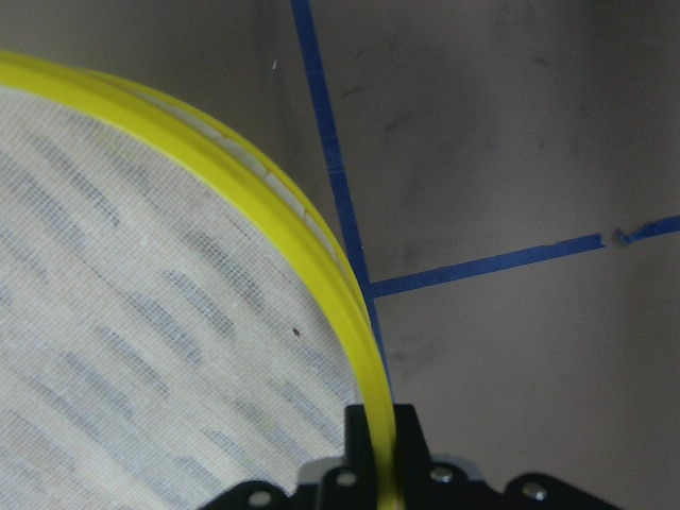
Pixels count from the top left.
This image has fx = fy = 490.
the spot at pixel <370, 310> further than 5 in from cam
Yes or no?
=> yes
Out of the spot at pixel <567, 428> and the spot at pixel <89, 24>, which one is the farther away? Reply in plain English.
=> The spot at pixel <567, 428> lies farther out.
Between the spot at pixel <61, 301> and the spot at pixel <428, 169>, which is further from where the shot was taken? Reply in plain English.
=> The spot at pixel <428, 169> is further.
